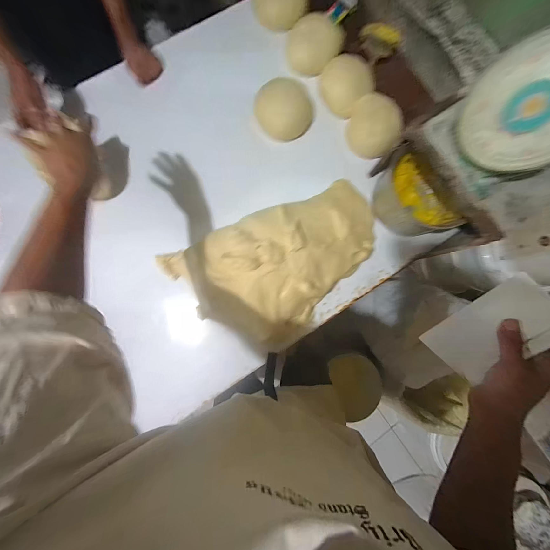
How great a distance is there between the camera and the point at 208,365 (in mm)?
676

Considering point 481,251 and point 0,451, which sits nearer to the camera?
point 0,451

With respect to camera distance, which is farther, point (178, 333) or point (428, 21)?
point (428, 21)

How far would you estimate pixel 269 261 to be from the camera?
22.17 inches

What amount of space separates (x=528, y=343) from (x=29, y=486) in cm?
50.6

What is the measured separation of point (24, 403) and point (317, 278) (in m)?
0.54

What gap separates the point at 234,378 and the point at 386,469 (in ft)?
4.28

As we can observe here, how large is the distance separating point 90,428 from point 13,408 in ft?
0.17

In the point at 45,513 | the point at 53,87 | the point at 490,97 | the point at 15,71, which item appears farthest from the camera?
the point at 53,87

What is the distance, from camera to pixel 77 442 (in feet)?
0.56

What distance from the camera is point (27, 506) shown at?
129mm

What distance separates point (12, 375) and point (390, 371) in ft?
3.62

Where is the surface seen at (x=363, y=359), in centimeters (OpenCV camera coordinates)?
(40.9, 39.0, 106.6)

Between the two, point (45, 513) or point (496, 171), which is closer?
point (45, 513)

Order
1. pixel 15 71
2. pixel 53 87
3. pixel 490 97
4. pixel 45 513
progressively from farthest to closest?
1. pixel 53 87
2. pixel 15 71
3. pixel 490 97
4. pixel 45 513

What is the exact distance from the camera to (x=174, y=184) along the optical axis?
25.58 inches

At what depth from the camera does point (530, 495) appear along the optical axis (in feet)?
3.30

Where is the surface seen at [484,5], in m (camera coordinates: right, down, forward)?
(1.168, -1.507, 1.292)

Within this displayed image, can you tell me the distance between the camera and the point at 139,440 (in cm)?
20.6

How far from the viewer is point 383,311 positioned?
3.360 ft

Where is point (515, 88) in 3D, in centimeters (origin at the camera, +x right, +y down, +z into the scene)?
(42.9, -33.1, 41.2)

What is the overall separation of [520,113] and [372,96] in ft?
1.14

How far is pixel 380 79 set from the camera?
0.81 m
